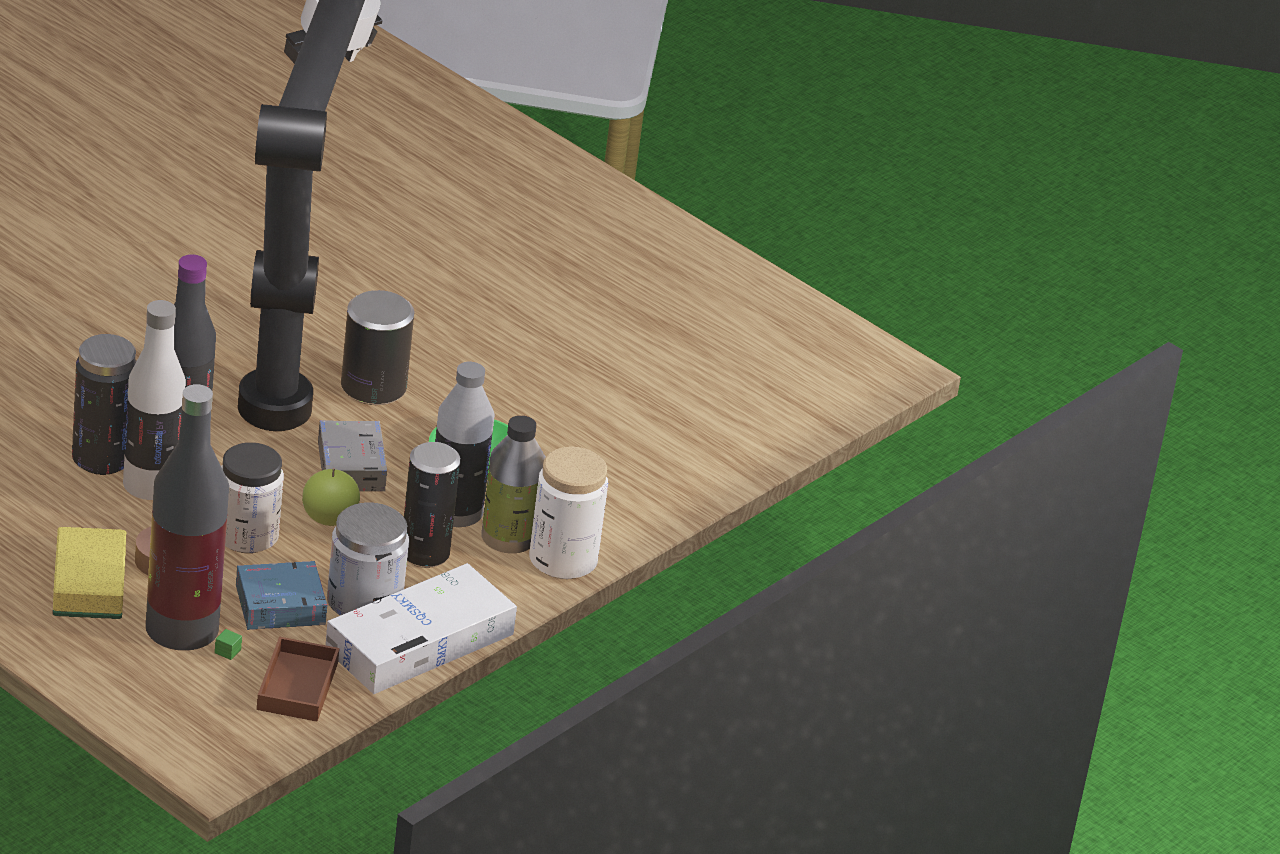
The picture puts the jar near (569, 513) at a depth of 4.7 metres.
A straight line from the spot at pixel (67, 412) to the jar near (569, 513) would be 0.6 metres long.
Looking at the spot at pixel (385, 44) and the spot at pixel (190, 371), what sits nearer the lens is the spot at pixel (190, 371).
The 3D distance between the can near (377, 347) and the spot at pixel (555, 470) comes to 0.3 metres.
